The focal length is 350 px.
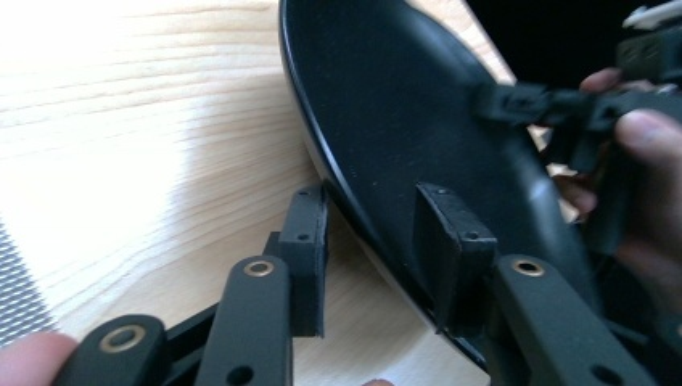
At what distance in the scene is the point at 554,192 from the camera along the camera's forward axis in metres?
0.22

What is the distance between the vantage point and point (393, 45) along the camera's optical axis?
22.3 cm

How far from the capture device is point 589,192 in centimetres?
21.7

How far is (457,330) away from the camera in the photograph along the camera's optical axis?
0.269 feet

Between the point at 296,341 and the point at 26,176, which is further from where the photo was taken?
the point at 296,341

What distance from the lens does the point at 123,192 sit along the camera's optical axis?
12.8cm

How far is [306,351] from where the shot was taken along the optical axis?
145mm

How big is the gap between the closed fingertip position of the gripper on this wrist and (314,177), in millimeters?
77

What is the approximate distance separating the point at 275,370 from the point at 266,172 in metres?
0.13

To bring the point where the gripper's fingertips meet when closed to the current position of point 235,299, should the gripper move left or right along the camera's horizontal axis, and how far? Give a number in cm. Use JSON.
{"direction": "left", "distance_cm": 2.8}

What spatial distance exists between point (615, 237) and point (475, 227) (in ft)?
0.62

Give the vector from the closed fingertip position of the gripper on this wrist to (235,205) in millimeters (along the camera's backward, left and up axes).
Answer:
(-40, 56, 2)

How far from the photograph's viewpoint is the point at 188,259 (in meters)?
0.13

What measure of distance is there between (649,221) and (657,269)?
0.03 m

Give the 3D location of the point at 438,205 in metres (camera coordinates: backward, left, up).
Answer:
(-0.093, -0.026, -0.003)

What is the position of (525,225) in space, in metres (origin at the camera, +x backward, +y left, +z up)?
(-0.213, -0.113, -0.020)

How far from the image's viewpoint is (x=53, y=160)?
11.9 cm

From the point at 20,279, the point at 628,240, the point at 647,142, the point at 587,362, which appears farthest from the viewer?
the point at 628,240

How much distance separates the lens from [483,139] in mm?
233

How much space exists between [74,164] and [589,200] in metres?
0.27

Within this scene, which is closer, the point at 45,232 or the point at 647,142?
the point at 45,232

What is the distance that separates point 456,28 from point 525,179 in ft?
0.81

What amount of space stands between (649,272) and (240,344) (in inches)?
10.04

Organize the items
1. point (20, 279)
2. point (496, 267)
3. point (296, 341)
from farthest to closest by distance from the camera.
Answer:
1. point (296, 341)
2. point (20, 279)
3. point (496, 267)

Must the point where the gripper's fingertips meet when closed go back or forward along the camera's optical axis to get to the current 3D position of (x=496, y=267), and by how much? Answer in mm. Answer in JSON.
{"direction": "back", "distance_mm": 41}

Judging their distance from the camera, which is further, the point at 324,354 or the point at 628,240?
the point at 628,240

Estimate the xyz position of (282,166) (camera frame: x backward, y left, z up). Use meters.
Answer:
(-0.176, 0.030, 0.014)
